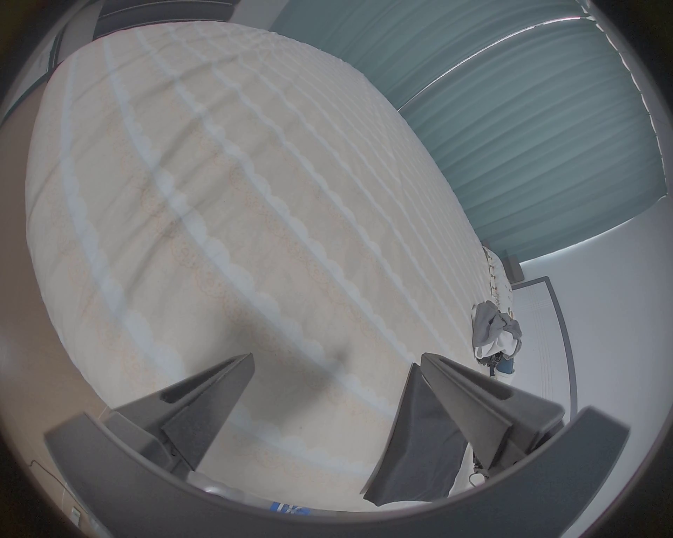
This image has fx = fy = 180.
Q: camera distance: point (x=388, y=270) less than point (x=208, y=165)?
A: No
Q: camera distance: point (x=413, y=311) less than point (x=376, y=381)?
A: No
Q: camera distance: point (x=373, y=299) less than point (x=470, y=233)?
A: Yes
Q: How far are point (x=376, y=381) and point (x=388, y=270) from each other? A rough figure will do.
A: approx 14 centimetres
